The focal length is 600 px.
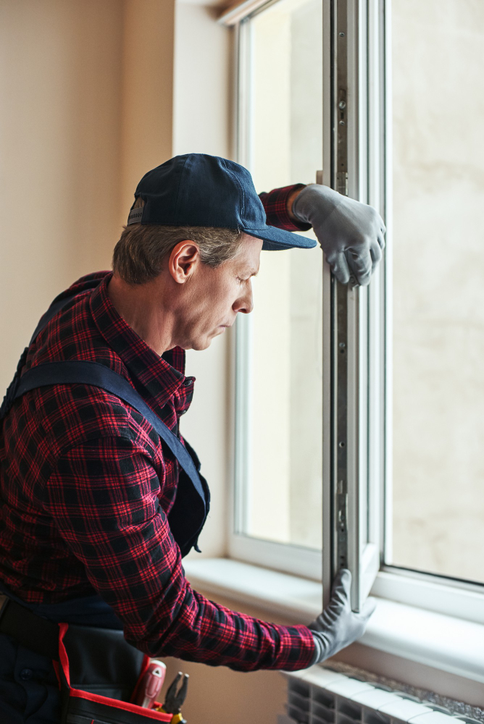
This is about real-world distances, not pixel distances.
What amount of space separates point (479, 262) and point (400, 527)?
615mm

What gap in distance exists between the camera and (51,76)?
1.50 meters

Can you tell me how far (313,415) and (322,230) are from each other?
662 millimetres

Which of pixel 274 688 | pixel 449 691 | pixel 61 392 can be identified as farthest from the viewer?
pixel 274 688

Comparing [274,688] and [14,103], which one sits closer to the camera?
[274,688]

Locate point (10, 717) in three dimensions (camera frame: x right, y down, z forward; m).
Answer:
(-0.35, 0.53, 0.90)

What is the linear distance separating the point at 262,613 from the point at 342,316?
2.12 ft

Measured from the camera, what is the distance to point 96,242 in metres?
1.59

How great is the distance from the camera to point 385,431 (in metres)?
1.25

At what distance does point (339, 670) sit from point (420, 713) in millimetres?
205

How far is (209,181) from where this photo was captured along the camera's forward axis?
0.87m

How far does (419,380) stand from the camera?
1395 mm

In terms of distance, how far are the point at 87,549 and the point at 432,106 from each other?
3.94ft

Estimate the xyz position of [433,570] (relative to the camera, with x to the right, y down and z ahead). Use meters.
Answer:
(0.38, 0.41, 1.20)

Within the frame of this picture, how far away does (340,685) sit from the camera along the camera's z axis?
1.00m

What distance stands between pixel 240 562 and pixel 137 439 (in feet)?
2.82

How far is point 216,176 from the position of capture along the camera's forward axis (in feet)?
2.88

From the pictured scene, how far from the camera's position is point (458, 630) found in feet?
3.28

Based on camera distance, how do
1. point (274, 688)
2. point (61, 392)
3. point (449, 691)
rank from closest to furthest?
point (61, 392), point (449, 691), point (274, 688)

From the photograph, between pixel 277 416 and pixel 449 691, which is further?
pixel 277 416

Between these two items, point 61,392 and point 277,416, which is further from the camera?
point 277,416

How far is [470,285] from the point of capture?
1.28 meters

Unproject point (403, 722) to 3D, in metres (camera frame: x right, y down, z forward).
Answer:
(0.24, 0.53, 0.88)
